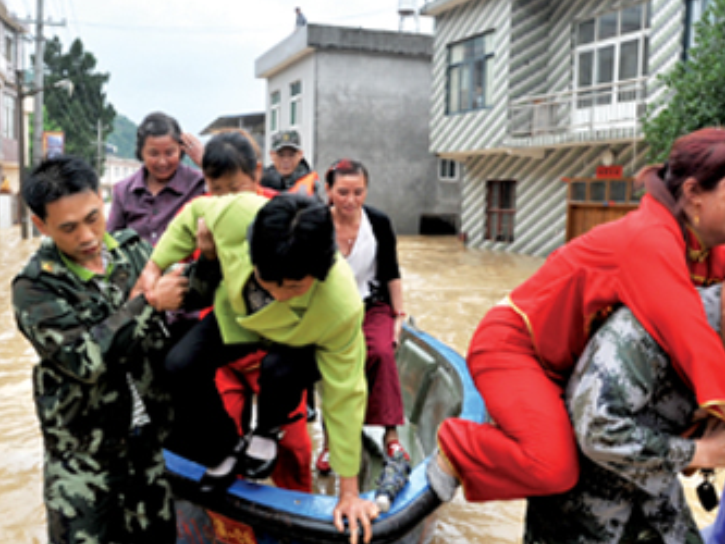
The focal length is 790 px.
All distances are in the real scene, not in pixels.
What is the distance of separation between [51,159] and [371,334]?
71.5 inches

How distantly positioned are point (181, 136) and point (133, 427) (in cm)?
199

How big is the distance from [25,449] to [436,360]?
293cm

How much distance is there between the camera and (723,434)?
1.99 m

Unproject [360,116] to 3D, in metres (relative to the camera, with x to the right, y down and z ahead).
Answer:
(-0.06, -5.20, 27.05)

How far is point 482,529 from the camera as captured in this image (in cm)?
443

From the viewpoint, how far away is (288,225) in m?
2.46

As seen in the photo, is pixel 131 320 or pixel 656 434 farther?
pixel 131 320

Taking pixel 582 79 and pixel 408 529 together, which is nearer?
pixel 408 529

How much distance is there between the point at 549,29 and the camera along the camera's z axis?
782 inches

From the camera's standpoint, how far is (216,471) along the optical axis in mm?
3014

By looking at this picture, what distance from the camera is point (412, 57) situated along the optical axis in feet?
90.4

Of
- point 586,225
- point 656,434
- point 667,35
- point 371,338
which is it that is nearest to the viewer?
point 656,434

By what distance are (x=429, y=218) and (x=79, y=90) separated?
3396cm

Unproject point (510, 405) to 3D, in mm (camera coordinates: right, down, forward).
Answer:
(408, 370, 2148)

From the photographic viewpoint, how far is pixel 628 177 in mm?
17072

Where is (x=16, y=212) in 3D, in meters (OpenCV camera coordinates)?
(-14.96, -2.54, 34.63)

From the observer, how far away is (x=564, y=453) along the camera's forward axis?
2.09m

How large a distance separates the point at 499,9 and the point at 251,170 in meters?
18.4

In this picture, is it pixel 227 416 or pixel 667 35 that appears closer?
pixel 227 416

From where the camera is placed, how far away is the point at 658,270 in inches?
77.8

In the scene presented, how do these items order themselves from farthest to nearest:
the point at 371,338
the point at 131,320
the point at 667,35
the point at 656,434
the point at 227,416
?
the point at 667,35
the point at 371,338
the point at 227,416
the point at 131,320
the point at 656,434

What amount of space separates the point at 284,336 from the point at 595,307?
1.16 meters
